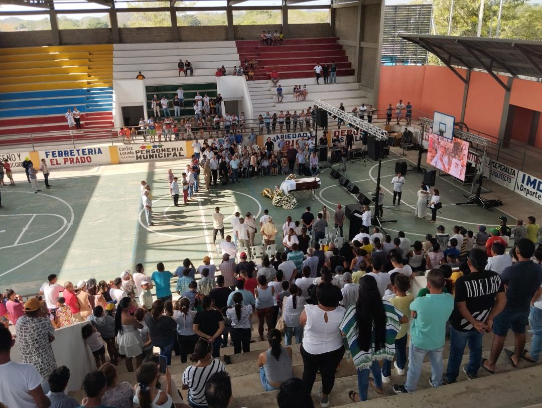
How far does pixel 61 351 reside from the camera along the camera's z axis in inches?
263

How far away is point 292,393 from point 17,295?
8.63m

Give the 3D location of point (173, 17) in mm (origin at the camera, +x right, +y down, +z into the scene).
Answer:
(-7706, -14815, 35719)

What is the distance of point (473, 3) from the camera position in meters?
21.8

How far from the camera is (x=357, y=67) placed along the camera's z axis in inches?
1368

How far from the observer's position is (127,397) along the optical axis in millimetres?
4559

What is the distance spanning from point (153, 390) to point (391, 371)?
323cm

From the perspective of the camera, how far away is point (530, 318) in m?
5.77

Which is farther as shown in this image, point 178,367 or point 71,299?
point 71,299

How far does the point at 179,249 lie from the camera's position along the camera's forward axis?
594 inches

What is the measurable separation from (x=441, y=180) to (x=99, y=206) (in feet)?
51.0

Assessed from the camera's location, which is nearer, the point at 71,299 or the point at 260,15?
the point at 71,299

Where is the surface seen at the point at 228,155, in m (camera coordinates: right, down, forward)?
(-2.09, -2.35, 21.95)

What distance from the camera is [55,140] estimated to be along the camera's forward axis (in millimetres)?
26391

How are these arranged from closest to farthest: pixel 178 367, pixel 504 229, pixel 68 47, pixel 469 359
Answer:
pixel 469 359 → pixel 178 367 → pixel 504 229 → pixel 68 47

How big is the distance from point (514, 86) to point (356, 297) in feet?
59.7

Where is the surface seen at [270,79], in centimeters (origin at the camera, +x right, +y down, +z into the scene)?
(-6, -940, 3388)

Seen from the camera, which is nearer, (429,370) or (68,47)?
(429,370)

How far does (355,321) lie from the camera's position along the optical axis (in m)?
4.70

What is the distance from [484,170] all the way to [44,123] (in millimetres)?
25968

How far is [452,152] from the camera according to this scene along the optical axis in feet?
64.7

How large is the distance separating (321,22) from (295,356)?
38270mm

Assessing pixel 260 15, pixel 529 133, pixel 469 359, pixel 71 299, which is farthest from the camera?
pixel 260 15
